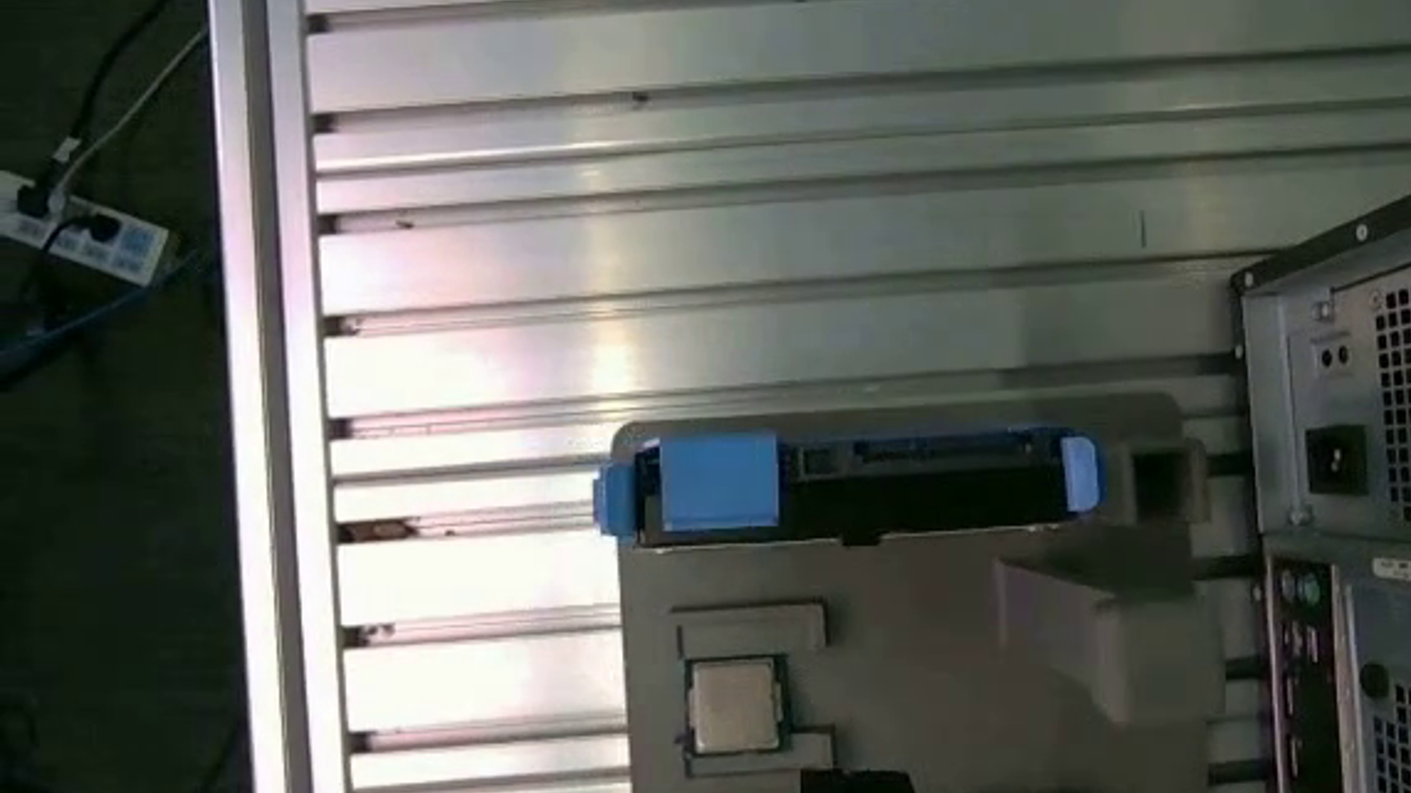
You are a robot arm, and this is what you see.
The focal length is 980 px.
### The tray @ (x=989, y=702): which way does the chip @ (x=722, y=707) have to move to get there, right or left?
(A) left
(B) right
B

### Is the chip @ (x=722, y=707) too wide for the fingers, given they open to 0.07m?
(A) Yes
(B) No
B

